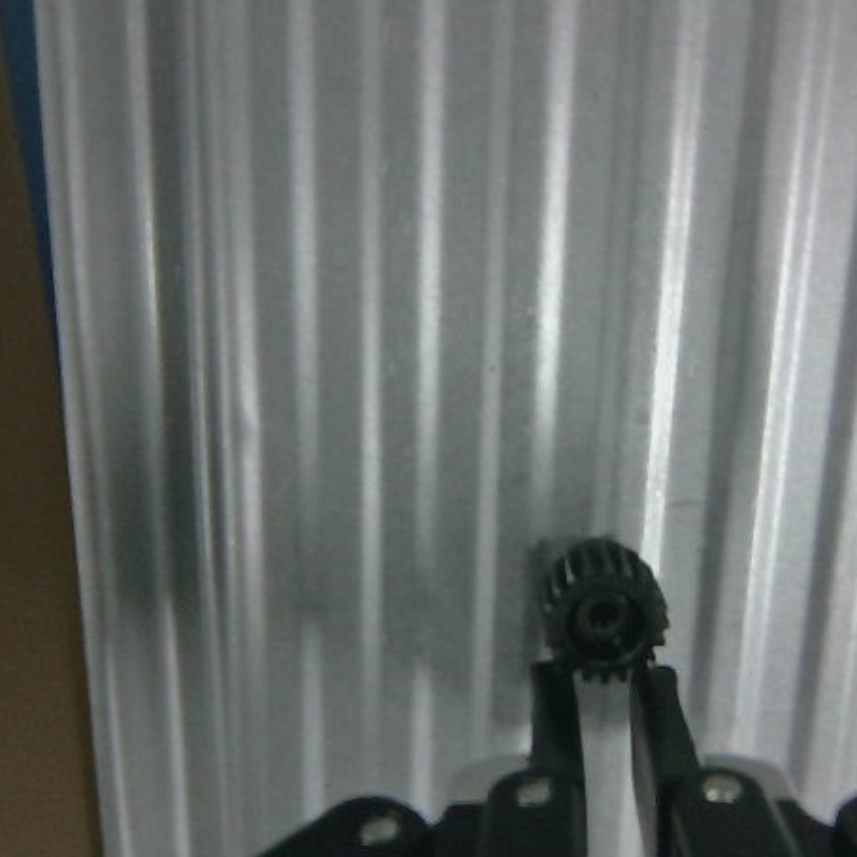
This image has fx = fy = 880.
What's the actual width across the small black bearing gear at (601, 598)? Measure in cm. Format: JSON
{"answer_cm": 2.0}

